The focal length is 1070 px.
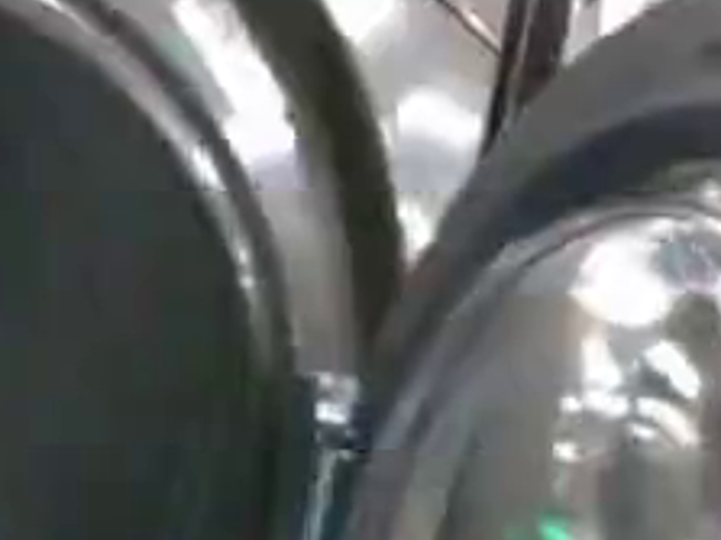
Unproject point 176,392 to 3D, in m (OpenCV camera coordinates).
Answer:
(-0.088, 0.063, 0.571)

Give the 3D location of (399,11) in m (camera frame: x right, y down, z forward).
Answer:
(0.023, -0.137, 0.586)

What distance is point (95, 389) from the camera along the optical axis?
580 mm

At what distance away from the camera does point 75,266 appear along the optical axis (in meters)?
0.558

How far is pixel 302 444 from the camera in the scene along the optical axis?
56.6 centimetres

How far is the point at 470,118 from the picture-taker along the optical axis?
655 millimetres

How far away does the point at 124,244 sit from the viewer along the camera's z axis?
545mm

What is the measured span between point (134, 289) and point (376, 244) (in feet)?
0.407

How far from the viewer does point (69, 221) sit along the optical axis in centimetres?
54.5

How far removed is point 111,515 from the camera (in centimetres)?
58.7

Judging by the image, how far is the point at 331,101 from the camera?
1.815ft

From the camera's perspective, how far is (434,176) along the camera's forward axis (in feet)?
2.087

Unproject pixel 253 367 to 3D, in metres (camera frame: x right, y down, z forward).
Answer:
(-0.049, 0.049, 0.554)
